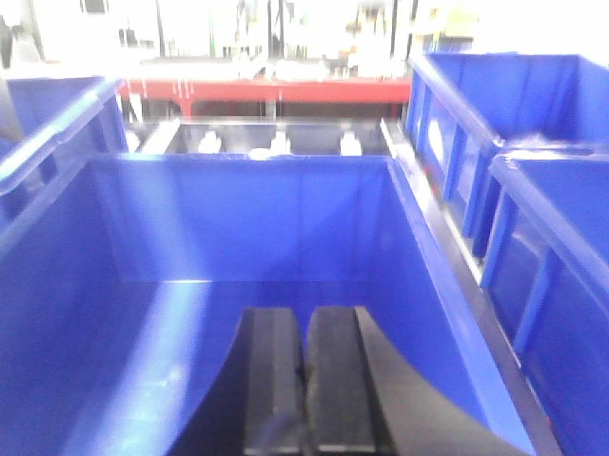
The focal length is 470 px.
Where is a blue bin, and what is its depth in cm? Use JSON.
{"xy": [546, 273], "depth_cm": 43.3}
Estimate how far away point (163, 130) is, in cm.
101.0
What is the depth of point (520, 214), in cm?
49.1
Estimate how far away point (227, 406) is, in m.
0.080
